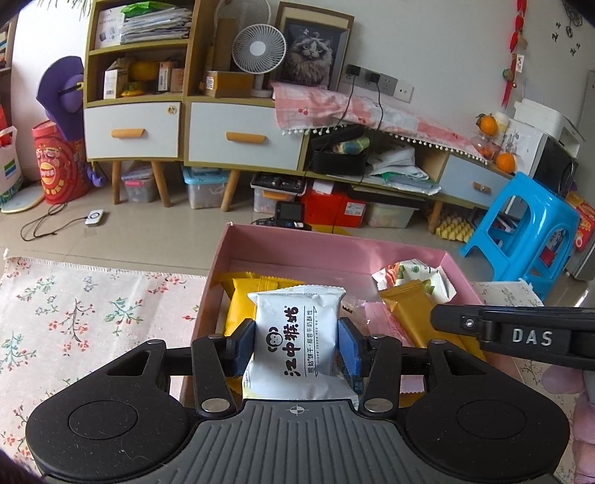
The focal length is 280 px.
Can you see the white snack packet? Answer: Yes.
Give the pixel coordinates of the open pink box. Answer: (335, 248)
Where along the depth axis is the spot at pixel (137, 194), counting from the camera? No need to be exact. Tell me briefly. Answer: Maybe 898 millimetres.
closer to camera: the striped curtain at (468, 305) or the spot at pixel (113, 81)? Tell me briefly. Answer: There isn't a striped curtain in this view.
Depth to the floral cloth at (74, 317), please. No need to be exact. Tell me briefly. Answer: I'd say 184 millimetres.
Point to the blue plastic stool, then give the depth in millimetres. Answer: (528, 231), 724 millimetres
